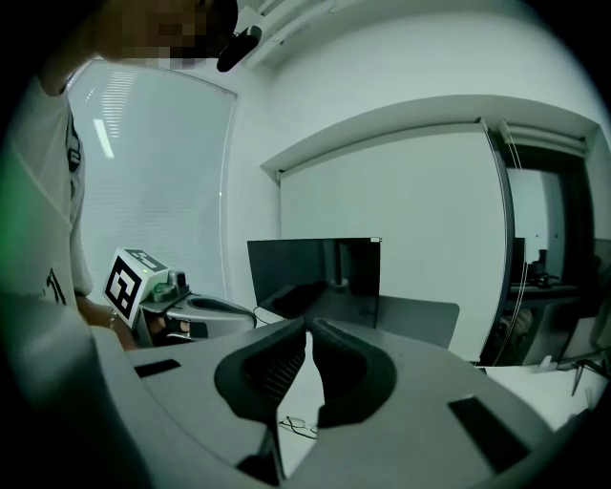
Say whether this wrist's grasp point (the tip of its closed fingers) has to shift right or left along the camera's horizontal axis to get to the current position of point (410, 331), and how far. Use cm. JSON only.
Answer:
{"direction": "right", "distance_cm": 36.1}

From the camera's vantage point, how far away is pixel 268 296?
679 mm

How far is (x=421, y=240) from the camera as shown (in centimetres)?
54.4

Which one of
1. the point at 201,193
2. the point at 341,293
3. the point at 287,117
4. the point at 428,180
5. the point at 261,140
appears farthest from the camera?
the point at 261,140

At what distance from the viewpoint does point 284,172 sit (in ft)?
3.44

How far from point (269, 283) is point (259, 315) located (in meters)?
0.32

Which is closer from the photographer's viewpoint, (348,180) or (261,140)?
(348,180)

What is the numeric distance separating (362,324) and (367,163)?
2.441ft

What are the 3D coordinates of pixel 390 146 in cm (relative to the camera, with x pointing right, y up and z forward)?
(41.3, 50.1, 58.5)

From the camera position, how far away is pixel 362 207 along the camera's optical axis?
70.7 cm

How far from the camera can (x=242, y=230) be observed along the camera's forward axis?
92.3 cm

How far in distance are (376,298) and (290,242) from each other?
0.35 m

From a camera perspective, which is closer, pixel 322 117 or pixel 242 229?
pixel 322 117

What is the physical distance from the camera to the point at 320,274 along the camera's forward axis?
488 millimetres

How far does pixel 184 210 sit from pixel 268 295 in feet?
2.22

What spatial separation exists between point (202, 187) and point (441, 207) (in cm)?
125.4

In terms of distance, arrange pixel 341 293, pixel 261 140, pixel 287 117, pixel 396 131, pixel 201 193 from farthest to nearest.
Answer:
1. pixel 261 140
2. pixel 287 117
3. pixel 201 193
4. pixel 396 131
5. pixel 341 293

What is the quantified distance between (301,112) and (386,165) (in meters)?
0.65

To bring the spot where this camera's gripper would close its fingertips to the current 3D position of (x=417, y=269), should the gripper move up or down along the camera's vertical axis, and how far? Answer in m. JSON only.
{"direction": "down", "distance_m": 0.053}

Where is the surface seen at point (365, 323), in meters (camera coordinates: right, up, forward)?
(0.183, -0.250, 0.419)

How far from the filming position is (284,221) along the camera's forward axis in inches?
42.21

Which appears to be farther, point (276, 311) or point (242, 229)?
point (242, 229)

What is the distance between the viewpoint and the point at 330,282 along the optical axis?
46.9 centimetres

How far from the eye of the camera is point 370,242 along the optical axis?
38.0 centimetres

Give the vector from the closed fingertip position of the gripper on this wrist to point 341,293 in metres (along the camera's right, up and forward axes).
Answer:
(0.113, -0.102, 0.346)

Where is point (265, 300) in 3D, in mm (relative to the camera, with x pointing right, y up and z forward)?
(-218, -277, 698)

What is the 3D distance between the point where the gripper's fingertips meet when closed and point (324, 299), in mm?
414
